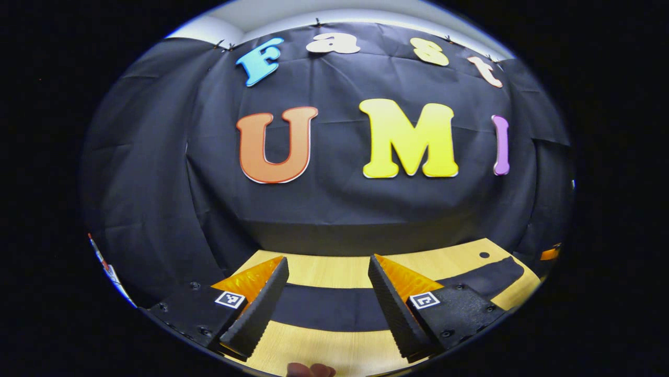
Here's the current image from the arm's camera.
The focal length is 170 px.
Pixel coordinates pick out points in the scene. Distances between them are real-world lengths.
I'm wondering how far the point at (427, 112) is from the point at (345, 161). Reply in plain English. -> That's roughly 0.300 metres.
Depth to the point at (253, 276), please. Reply in plain English. -> The point at (253, 276) sits about 0.095 metres away.
Checking: how far is the point at (345, 161) from my camera right now? Reply in plain English. -> 0.449 metres.
Measure the straight-line distance from the point at (253, 276) to the point at (207, 123). Reply in plain English. -> 0.546 metres
From the camera, how far is the point at (336, 135)? Reply in plain English. -> Somewhere near 0.435 metres.
distance camera the point at (427, 112)
Reply in plain English. -> Roughly 0.380 metres from the viewpoint.
What's the z-distance of the point at (207, 123) from the camera? Reply in plain English. -> The point at (207, 123) sits about 0.376 metres away.
